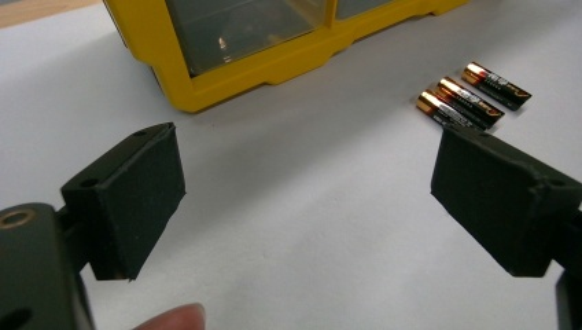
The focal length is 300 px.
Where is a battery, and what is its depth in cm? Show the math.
Location: (487, 81)
Opposite edges: (466, 69), (522, 103)
Size in pixels = √((522 - 466)² + (103 - 69)²) = 66 px
Real size ≈ 4.7 cm
Depth = focal length × real size / size in pixels = 300 × 4.7 / 66 = 21.4 cm
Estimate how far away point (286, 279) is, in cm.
15.4
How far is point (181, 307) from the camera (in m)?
0.145
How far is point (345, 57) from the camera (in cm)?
25.6
